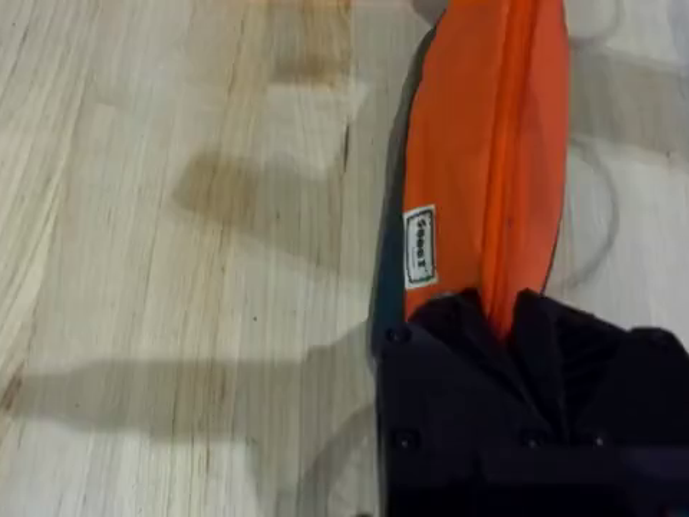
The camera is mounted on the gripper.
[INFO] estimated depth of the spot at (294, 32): 0.308 metres
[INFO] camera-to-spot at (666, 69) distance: 0.352 metres
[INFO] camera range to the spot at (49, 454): 0.226 metres
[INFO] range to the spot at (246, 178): 0.277 metres
